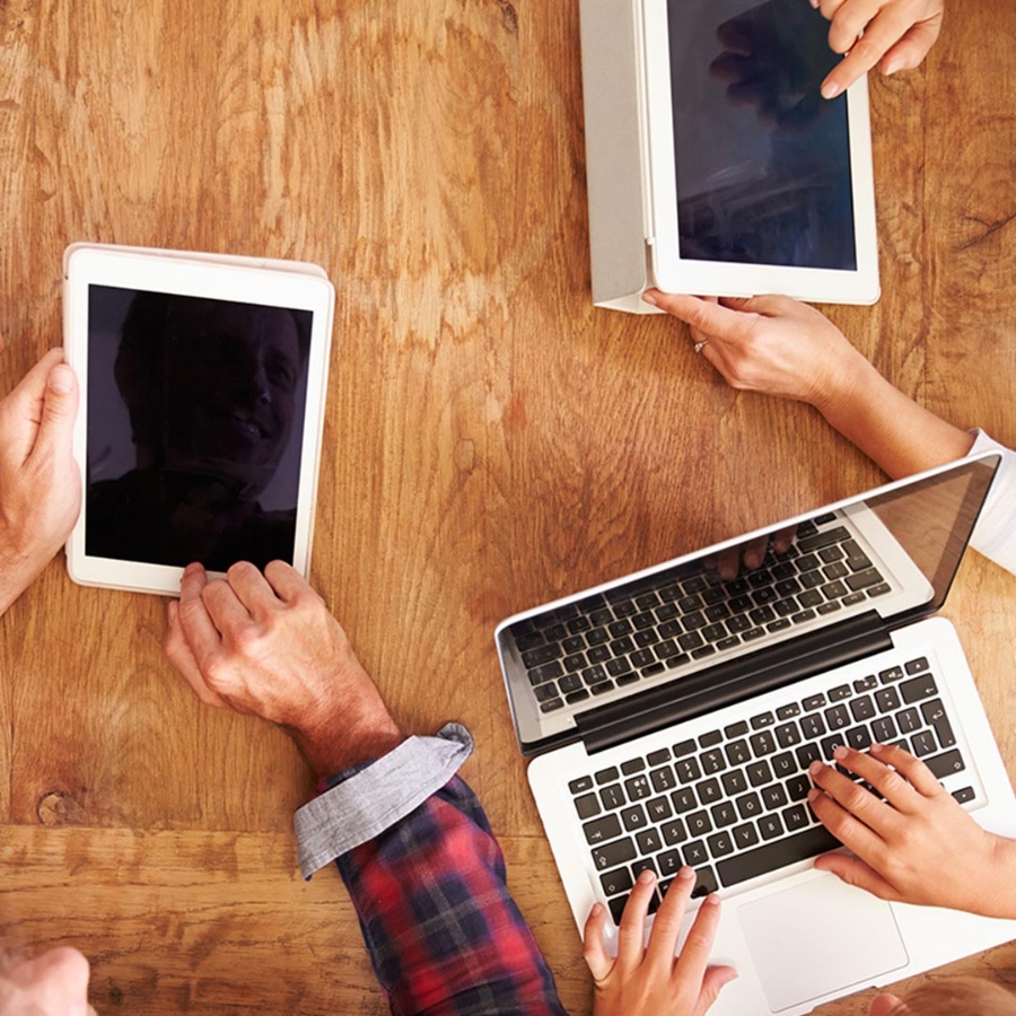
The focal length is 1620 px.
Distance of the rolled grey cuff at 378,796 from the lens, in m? 1.057m
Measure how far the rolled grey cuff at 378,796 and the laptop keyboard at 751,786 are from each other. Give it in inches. 9.9in
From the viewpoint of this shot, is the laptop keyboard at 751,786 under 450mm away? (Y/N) N
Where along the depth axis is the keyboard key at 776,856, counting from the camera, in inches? 43.1in
